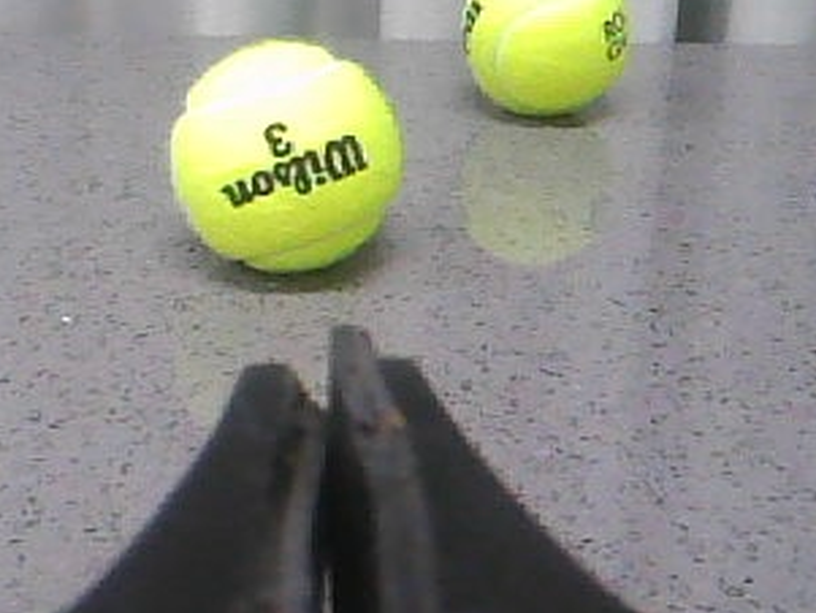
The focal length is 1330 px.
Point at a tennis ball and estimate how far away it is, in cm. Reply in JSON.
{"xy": [286, 150], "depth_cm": 36.5}
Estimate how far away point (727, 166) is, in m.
0.494
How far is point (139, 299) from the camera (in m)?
0.379
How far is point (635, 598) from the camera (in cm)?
25.7
